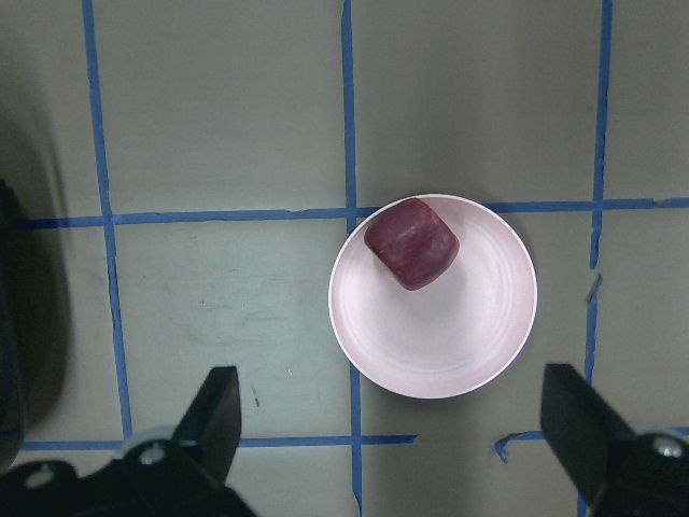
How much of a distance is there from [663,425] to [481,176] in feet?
1.059

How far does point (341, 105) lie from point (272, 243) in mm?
147

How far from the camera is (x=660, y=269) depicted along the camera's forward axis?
1.621ft

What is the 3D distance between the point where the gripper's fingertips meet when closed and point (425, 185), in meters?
0.346

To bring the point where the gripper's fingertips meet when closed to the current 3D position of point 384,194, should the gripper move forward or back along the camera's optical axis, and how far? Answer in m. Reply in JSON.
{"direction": "forward", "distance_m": 0.325}

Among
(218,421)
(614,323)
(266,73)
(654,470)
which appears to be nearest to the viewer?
(654,470)

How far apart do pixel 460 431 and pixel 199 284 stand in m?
0.304

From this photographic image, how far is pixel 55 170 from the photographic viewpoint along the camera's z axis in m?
0.481

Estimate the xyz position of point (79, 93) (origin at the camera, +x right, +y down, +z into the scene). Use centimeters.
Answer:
(-25.7, -15.3, 47.0)

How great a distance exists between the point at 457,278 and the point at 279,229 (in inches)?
7.06

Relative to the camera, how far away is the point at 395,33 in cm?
46.2

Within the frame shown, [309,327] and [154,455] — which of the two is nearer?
[154,455]

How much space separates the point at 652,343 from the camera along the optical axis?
50.5 centimetres

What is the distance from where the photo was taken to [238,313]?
50.2 cm

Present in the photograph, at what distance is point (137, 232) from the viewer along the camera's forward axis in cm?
49.0

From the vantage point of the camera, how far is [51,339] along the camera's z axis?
50.5 cm

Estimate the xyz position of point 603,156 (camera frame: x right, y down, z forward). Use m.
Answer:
(0.238, -0.095, 0.478)

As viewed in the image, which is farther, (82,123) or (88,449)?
(88,449)

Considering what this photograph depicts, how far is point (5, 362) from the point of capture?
45.2 cm

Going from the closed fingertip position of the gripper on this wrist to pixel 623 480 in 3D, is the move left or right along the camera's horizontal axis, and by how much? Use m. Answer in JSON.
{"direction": "right", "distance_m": 0.037}

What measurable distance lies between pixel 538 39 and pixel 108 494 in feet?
1.616

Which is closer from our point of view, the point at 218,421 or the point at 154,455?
the point at 154,455

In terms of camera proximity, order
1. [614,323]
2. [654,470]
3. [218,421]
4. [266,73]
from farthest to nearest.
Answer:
[614,323]
[266,73]
[218,421]
[654,470]

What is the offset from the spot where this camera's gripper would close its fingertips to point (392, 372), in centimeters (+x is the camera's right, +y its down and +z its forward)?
(2.7, 7.5, 33.7)

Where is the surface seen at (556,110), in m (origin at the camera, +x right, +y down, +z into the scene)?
(0.190, -0.137, 0.472)

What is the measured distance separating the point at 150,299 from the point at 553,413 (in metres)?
0.444

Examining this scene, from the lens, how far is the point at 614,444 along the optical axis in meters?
0.107
